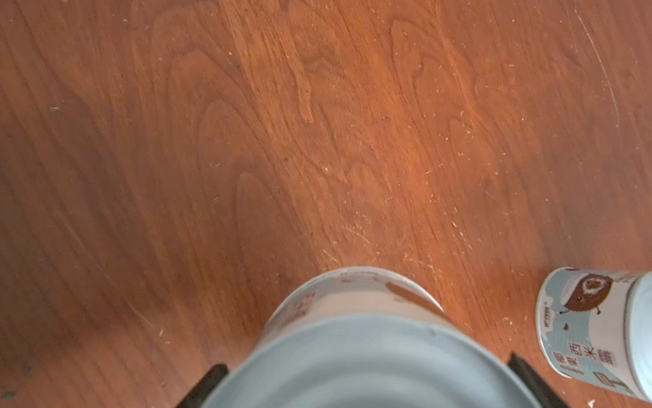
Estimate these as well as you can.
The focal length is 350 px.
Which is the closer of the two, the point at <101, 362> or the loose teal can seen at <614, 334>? point at <101, 362>
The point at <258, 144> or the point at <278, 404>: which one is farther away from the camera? point at <258, 144>
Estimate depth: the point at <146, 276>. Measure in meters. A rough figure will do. 0.17
